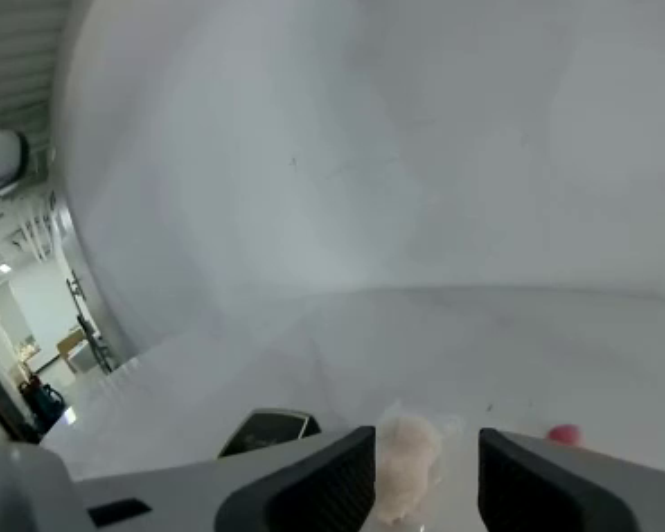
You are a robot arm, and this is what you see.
distance from camera to point [311, 326]? Answer in a sentence.

I'd say 15.6 inches.

Please report the distance between the lens and point [398, 469]. Tell me briefly.

5.1 inches, roughly.

How much further away from here is point [586, 151] than point [461, 496]? Tell me briefly.

2.9 inches behind.

Estimate the camera's range to point [434, 363]. Answer in a sentence.

Its depth is about 9.2 inches.

What's the depth to point [345, 358]? Tell me briefly.

Looks like 11.5 inches.

Camera distance of point [326, 369]? Tell me briefly.

Depth: 11.4 inches.

